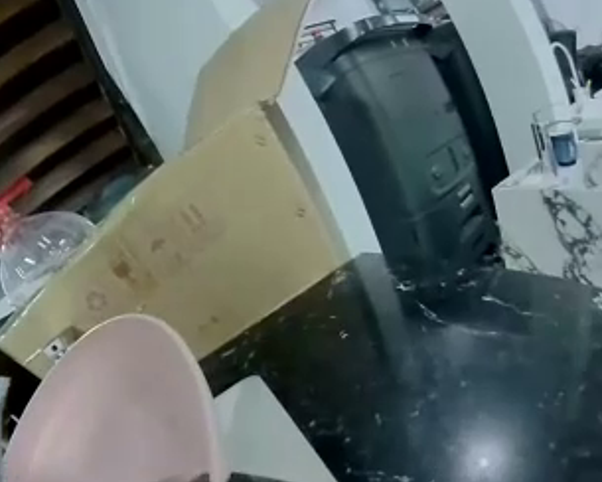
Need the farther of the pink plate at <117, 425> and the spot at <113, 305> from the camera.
In this photo, of the pink plate at <117, 425> and the spot at <113, 305>, the more distant one is the spot at <113, 305>.
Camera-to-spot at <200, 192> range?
The scene depth at the spot at <200, 192> is 40.4 cm.
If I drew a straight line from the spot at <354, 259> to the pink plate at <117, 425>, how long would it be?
The distance separating the spot at <354, 259> and the pink plate at <117, 425> is roughly 47.4 cm.
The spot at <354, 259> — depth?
The scene depth at the spot at <354, 259> is 55.4 cm.
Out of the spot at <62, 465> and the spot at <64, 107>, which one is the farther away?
Out of the spot at <62, 465> and the spot at <64, 107>, the one further from the camera is the spot at <64, 107>.
